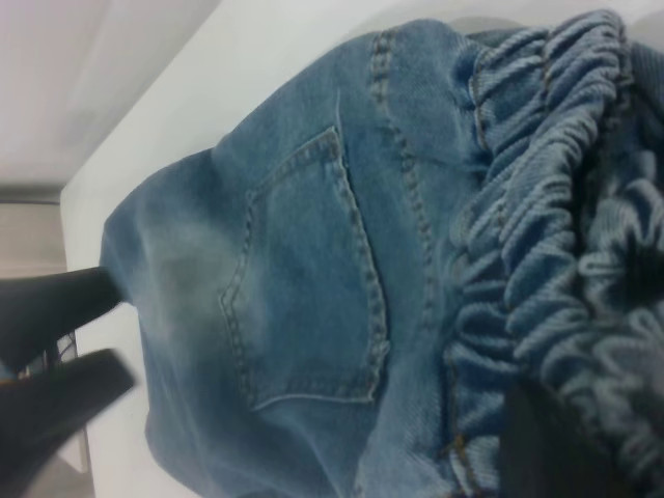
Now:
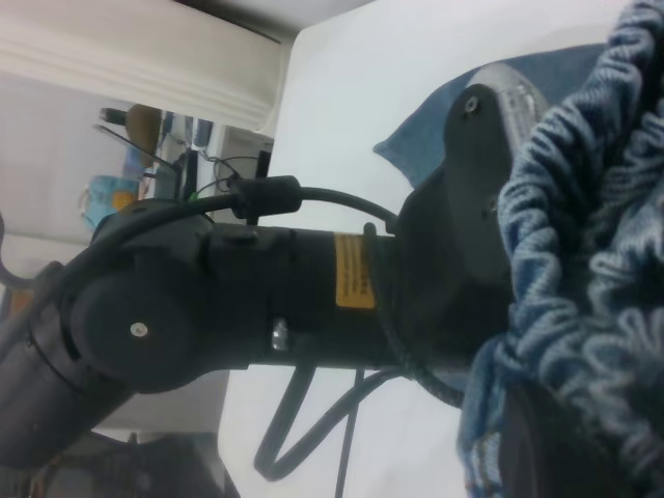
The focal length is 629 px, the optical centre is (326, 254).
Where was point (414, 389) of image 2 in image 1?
[188, 495]
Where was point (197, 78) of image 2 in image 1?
out of view
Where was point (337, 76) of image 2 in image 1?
[87, 223]
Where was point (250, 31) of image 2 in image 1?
[19, 202]
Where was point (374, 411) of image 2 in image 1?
out of view
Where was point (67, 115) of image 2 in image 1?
out of view
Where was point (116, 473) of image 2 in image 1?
out of view
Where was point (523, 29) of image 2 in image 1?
[172, 154]
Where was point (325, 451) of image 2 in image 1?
out of view
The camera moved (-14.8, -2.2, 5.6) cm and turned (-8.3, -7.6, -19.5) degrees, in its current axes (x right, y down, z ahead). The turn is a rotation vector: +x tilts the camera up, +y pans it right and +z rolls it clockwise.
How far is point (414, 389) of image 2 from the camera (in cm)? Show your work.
In image 1: (188, 495)
Lens distortion: small
Without the rotation = (188, 495) rotated by (8.3, 7.6, 19.5) degrees = (223, 350)
Shift in x = 223 - 414 = -191 px
Pixels from centre = 223 - 326 = -103 px
Depth = (focal length * move right - pixels from centre * move ahead) / shift = (629 * (-14.8) - (-103) * 5.6) / (-191) = (-9309.2 - (-576.8)) / (-191) = -8732.4 / (-191) = 45.7 cm
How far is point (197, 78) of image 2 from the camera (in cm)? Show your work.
In image 1: out of view, so can't triangulate
Depth by eye ≈ 89.5 cm
